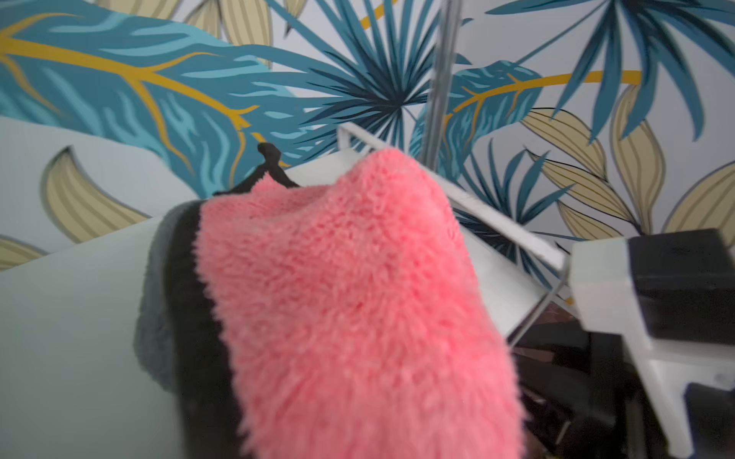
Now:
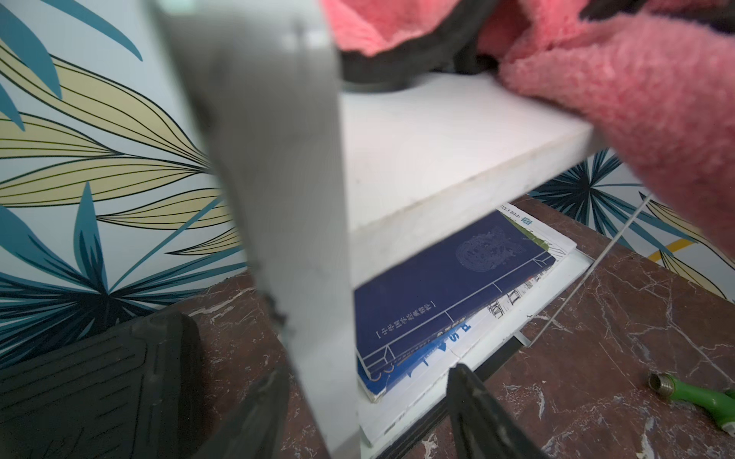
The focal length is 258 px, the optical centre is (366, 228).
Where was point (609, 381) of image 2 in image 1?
out of view
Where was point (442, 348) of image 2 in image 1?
out of view
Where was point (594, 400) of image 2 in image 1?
out of view
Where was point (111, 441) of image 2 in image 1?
out of view
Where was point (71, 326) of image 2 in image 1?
out of view
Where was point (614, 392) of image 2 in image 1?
out of view
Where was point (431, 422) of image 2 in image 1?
out of view
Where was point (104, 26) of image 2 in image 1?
out of view
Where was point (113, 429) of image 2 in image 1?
out of view
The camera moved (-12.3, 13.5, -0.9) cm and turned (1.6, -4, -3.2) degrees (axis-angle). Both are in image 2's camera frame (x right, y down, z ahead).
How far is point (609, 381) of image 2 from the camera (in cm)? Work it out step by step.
Match in image 1: out of view, so can't triangulate
Estimated depth ≈ 34.7 cm
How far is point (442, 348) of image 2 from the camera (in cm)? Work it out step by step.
Match in image 1: out of view, so can't triangulate
Estimated depth ≈ 18.4 cm
